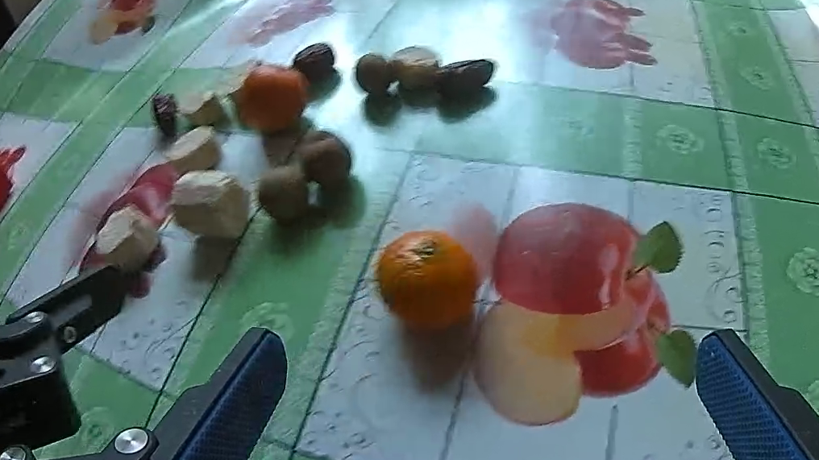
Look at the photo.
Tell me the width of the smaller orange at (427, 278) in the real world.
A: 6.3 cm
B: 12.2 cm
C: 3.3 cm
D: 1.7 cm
C
